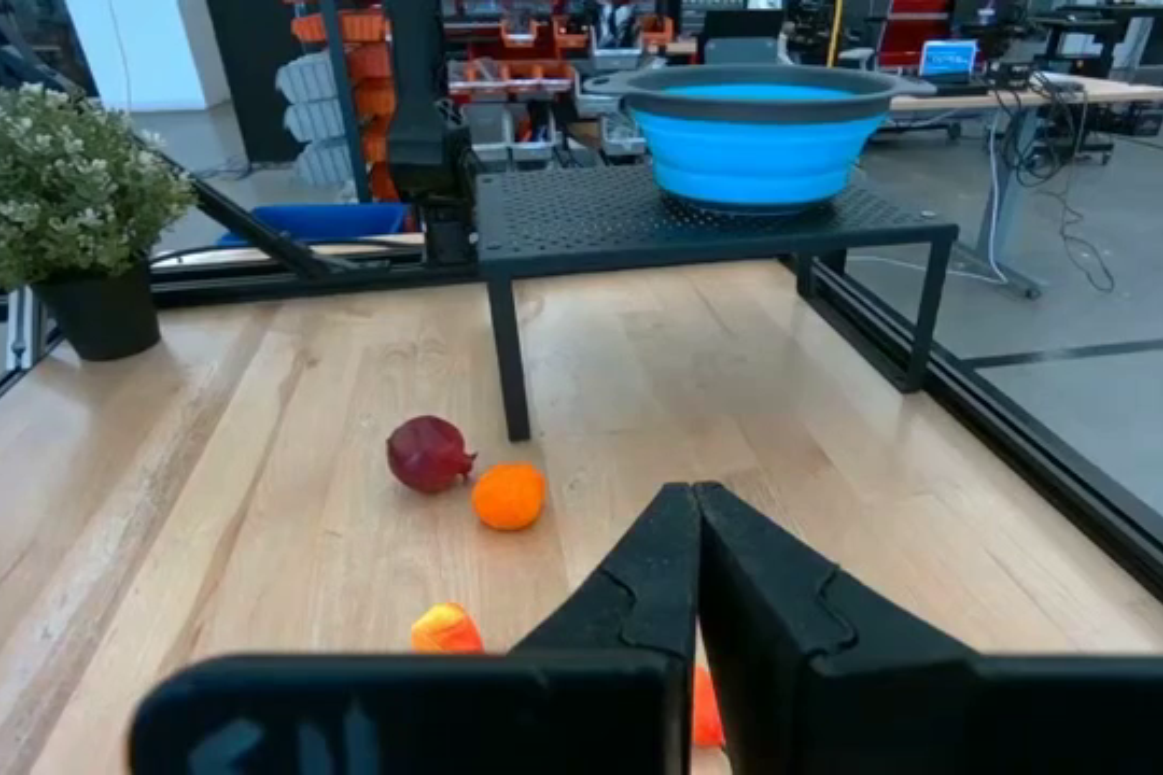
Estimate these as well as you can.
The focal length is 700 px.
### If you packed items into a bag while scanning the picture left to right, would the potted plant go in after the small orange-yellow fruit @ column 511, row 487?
No

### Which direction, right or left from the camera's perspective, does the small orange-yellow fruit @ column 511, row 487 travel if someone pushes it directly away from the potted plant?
Right

